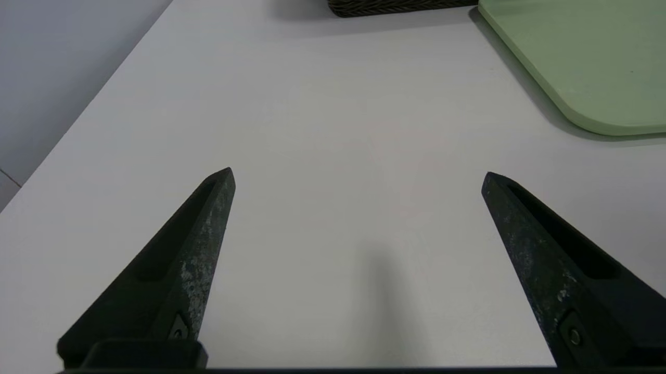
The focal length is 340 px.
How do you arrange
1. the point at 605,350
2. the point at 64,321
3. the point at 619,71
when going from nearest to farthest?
the point at 605,350
the point at 64,321
the point at 619,71

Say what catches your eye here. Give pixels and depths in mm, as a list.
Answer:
- tray (583, 62): 295 mm

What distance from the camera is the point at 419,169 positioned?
0.761 feet

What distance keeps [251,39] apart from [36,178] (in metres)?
0.26

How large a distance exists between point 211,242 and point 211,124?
0.22 m

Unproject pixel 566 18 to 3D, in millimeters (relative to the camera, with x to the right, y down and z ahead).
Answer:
(251, -183, 355)

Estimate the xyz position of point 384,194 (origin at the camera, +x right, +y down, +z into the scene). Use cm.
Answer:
(3.4, 0.3, 22.0)

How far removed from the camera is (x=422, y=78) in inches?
12.18

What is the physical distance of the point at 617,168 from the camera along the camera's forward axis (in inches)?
8.45

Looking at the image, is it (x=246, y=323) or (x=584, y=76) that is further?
(x=584, y=76)

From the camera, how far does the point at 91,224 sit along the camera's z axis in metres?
0.23

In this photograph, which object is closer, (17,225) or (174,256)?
(174,256)

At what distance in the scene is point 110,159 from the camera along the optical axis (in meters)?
0.27

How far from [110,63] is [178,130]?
0.21 meters

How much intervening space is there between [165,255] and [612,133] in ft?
0.94

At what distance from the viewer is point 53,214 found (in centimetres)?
23.8

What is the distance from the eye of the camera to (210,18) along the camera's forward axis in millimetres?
470

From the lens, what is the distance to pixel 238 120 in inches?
11.56
